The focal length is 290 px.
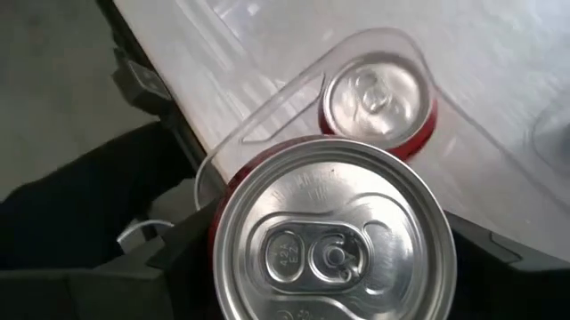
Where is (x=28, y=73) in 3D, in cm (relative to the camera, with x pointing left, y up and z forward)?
(140.7, 46.9, 153.9)

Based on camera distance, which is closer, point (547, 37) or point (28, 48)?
point (547, 37)

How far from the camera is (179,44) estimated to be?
35.1 centimetres

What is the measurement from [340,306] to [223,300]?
0.092 feet

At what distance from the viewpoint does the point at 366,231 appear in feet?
0.242

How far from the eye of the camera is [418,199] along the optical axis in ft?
0.243

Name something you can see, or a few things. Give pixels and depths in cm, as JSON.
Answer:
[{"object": "red soda can", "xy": [331, 242], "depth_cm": 7.3}]

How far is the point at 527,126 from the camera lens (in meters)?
0.246

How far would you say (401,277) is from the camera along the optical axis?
71 mm

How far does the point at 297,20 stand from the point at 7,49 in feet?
6.927

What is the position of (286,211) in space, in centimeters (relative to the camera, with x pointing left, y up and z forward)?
(0.1, -1.3, 7.5)

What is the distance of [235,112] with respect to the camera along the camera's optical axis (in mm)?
318

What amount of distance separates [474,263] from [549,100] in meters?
0.262

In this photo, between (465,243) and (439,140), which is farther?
(439,140)

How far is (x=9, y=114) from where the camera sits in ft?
5.022

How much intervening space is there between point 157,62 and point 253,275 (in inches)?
14.03

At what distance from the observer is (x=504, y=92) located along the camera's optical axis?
0.254 m

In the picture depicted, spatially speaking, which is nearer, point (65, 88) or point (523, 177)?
point (523, 177)
